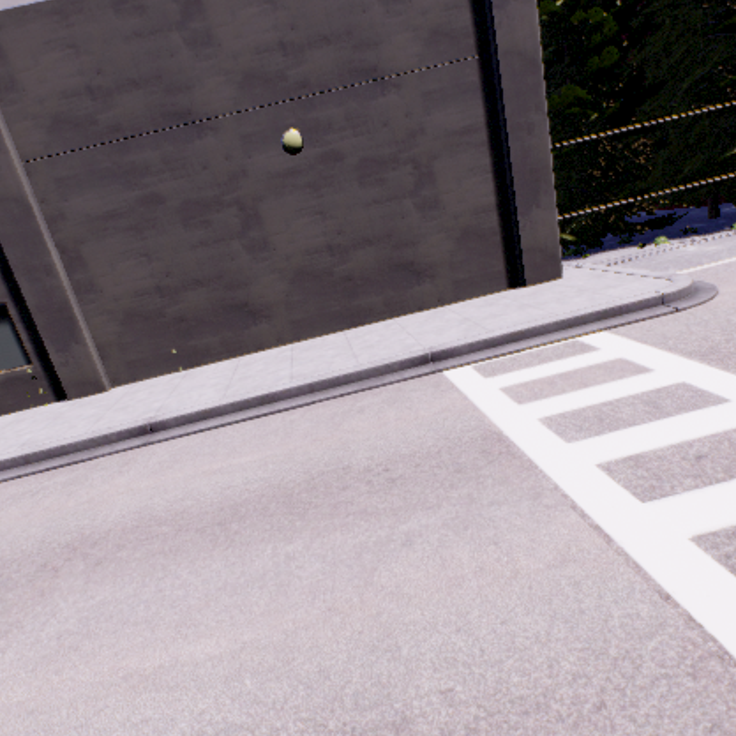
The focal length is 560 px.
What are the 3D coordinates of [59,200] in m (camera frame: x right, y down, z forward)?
(-6.51, -3.45, 12.32)

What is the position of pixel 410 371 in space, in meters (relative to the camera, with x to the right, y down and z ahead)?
(0.73, 0.11, 9.79)

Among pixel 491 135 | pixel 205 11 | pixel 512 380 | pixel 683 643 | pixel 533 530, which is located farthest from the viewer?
pixel 491 135

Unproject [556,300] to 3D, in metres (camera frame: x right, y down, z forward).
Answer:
(3.80, -1.29, 11.62)

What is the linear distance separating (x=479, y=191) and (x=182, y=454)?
893cm

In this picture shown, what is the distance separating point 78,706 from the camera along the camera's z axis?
148 inches

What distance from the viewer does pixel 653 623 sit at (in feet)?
11.1

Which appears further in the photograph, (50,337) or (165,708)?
(50,337)

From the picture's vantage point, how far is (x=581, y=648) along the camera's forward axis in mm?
3321

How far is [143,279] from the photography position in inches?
507

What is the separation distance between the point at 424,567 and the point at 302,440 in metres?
3.77

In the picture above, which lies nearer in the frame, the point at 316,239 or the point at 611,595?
the point at 611,595

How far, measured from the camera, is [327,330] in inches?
536

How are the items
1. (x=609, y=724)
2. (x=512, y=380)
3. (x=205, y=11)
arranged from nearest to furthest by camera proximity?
(x=609, y=724)
(x=512, y=380)
(x=205, y=11)

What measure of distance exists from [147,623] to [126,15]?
1184 centimetres

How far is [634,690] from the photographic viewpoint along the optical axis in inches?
117

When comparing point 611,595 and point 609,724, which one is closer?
point 609,724

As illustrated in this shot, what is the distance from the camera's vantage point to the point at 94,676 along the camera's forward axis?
4.02 m

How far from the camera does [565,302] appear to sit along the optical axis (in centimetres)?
1129

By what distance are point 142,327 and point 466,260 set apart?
302 inches

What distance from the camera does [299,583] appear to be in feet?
15.1

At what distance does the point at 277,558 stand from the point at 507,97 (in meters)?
11.3

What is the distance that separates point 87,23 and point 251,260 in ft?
17.2
